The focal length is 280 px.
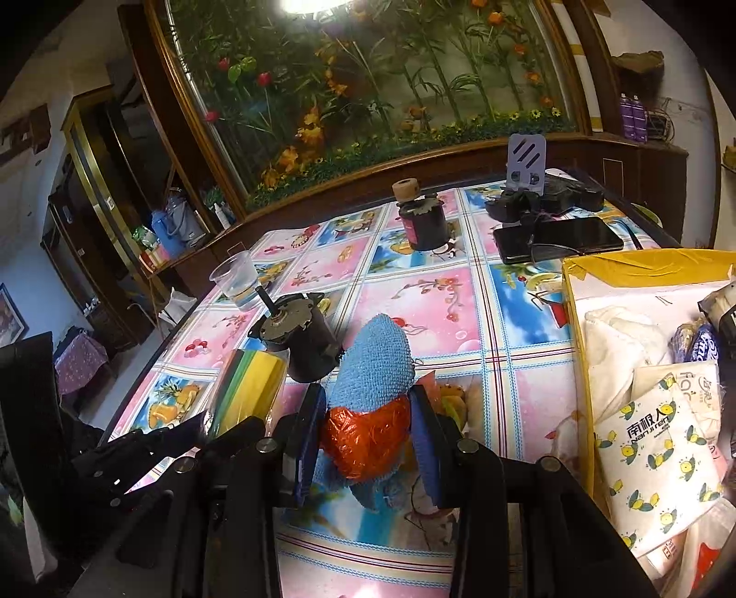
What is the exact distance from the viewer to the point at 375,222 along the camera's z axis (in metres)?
0.52

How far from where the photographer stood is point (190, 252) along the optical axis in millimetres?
1441

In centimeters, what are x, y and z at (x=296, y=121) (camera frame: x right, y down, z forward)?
(-32.2, -94.4, 109.4)

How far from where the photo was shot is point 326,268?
0.43m

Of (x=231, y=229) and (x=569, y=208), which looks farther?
(x=231, y=229)

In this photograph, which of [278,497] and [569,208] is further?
[569,208]

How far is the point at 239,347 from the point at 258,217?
1255 millimetres

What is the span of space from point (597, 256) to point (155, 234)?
2275 millimetres

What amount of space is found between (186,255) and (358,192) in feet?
3.59

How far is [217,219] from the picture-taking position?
1470 mm

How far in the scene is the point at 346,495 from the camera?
0.16 m

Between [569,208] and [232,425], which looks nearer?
[232,425]

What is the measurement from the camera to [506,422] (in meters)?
0.16

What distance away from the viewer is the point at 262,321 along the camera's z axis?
0.834 feet

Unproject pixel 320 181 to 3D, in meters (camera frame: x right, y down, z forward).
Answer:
(-0.208, -0.667, 1.258)

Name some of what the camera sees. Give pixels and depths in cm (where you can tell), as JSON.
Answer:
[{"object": "orange mesh scrubber", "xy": [367, 418]}, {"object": "yellow cardboard box", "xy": [570, 295], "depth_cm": 16.0}, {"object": "phone", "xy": [556, 239], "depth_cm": 25.5}]

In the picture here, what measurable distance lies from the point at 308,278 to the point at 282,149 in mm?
1149

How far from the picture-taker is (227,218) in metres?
1.46
